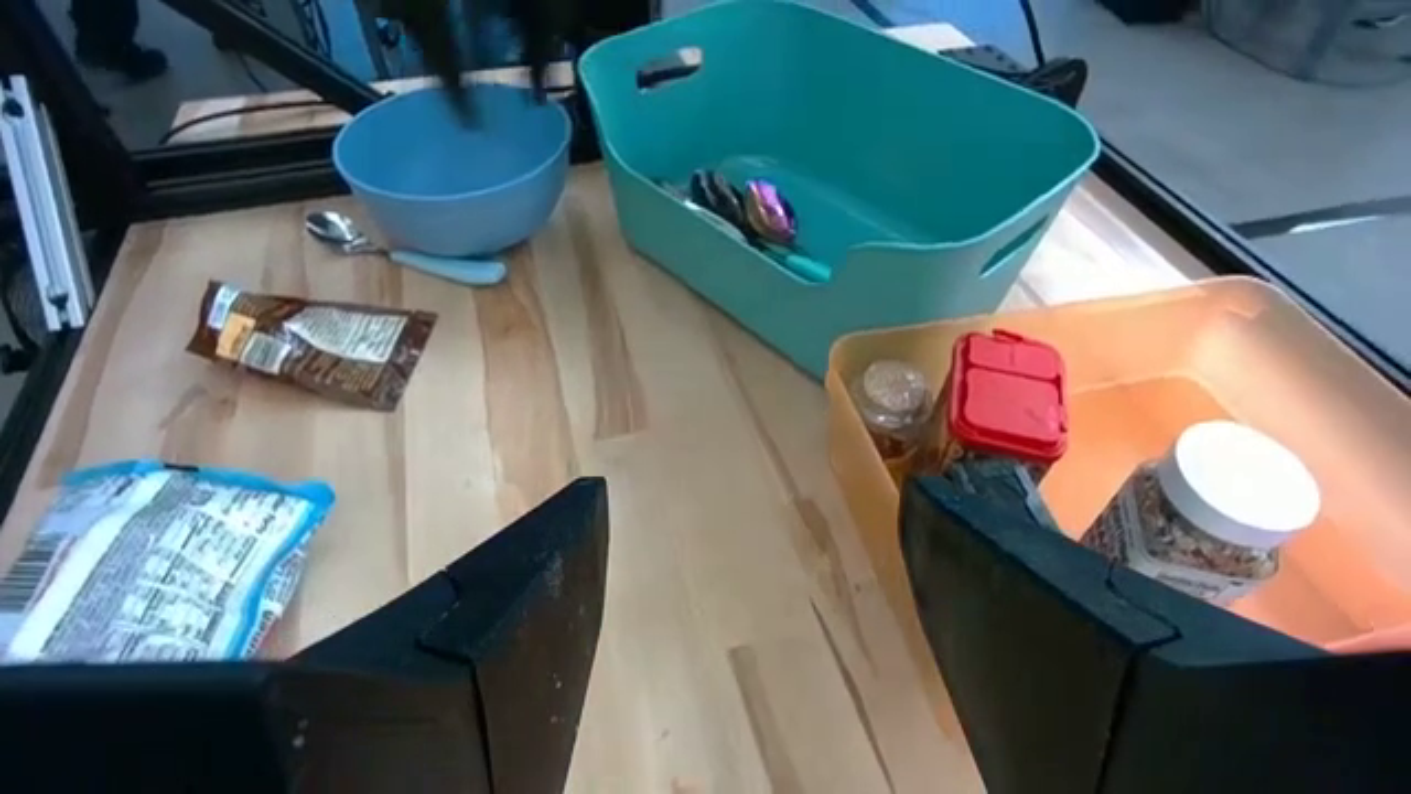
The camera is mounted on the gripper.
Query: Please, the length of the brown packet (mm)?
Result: 119 mm.
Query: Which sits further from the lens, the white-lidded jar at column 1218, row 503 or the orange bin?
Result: The orange bin.
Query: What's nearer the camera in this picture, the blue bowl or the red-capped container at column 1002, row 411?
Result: The red-capped container.
